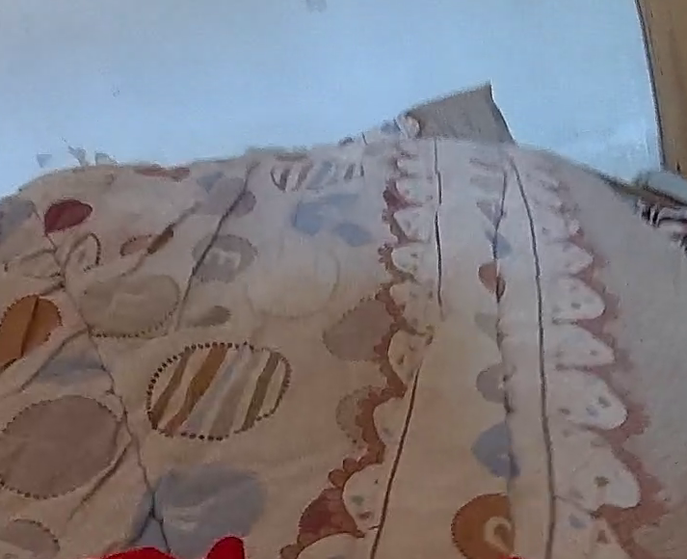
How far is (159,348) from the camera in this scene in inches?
16.41

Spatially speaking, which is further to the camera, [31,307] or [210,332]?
[31,307]

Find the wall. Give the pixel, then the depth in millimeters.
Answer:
[76, 24], 1319 millimeters

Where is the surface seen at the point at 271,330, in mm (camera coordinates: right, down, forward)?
(-42, 30, 418)

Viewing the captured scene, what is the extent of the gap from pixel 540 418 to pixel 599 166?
1187 millimetres

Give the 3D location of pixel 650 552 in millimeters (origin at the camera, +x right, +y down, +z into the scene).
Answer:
(104, 82, 208)

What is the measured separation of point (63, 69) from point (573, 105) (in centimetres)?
100.0

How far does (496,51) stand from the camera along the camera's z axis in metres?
1.311

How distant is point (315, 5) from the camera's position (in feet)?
4.278

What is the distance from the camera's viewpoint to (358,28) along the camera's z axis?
1.314 metres

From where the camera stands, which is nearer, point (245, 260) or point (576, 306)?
point (576, 306)

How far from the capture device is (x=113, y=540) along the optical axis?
10.77 inches

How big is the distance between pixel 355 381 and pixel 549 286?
5.12 inches

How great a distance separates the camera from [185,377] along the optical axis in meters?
0.387

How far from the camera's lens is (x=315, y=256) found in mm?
484

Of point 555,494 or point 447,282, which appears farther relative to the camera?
point 447,282

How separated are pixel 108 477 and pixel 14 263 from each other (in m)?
0.282

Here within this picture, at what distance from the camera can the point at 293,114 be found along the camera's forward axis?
4.469 ft
